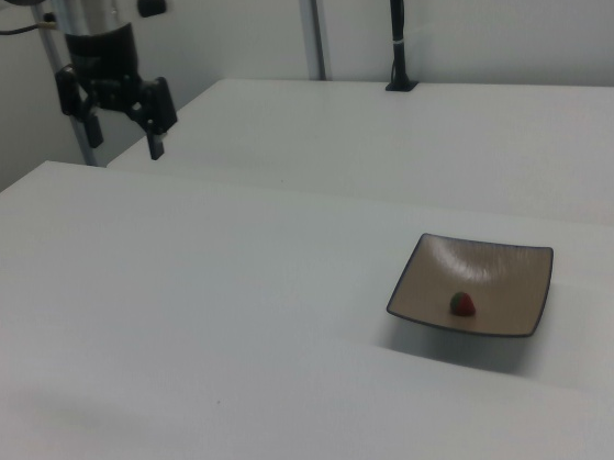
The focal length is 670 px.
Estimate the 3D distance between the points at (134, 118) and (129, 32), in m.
0.098
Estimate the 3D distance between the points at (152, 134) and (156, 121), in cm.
2.2
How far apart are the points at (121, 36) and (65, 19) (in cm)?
6.1
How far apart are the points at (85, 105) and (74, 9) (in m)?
0.142
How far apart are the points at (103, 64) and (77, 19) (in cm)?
5.7
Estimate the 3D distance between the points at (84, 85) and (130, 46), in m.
0.085
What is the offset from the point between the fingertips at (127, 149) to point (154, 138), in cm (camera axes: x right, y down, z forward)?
4.0, -0.9, -4.1
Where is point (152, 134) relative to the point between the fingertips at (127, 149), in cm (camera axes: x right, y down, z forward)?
3.9, -1.3, -5.1
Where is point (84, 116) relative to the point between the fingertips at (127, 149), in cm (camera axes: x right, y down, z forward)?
-5.0, -3.8, -2.2
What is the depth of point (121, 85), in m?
0.771
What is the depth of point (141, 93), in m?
0.789
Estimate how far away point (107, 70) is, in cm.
74.2
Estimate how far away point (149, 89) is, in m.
0.756
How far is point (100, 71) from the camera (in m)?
0.742
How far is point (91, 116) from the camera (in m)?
0.841
